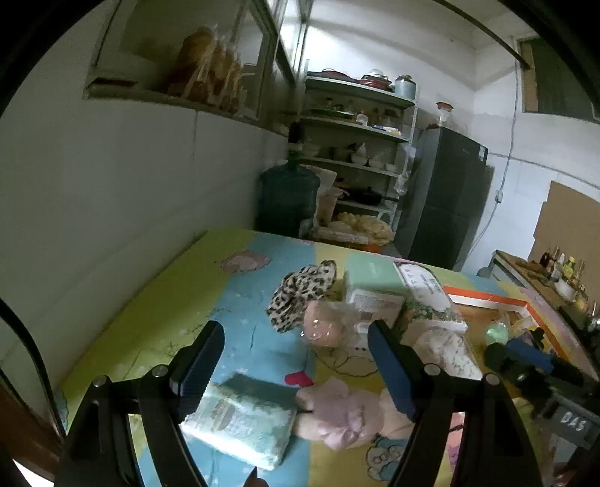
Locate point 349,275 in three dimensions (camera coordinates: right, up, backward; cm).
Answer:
(6.0, -1.6, -26.1)

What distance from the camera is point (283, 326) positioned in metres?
0.24

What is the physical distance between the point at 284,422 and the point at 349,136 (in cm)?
222.1

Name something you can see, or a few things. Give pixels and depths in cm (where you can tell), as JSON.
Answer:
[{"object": "teal tissue pack", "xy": [240, 416], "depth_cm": 13.2}, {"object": "pink plush toy", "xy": [338, 412], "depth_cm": 14.5}, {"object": "blue water jug", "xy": [289, 199]}, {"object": "floral pack", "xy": [428, 289], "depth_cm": 26.0}, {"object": "colourful play mat", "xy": [188, 300], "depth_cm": 27.5}, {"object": "dark fridge", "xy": [446, 195], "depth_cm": 162.7}]

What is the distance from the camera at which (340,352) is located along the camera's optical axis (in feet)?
0.77

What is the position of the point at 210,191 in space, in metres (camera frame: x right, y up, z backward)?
(-0.200, 0.162, -0.488)

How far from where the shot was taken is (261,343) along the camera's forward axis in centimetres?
23.4

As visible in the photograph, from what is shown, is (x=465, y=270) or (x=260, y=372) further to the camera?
(x=465, y=270)

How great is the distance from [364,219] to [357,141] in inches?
41.75

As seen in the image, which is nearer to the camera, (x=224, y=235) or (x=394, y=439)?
(x=394, y=439)

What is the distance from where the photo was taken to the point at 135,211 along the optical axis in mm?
251

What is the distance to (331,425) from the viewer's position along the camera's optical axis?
137 millimetres

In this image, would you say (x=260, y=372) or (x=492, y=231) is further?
(x=492, y=231)

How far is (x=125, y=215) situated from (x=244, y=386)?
0.812ft

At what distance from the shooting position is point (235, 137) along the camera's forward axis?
56.1 cm

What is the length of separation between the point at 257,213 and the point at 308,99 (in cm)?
157.5

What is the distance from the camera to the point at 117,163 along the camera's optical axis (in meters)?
0.19

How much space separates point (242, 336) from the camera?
0.24 meters
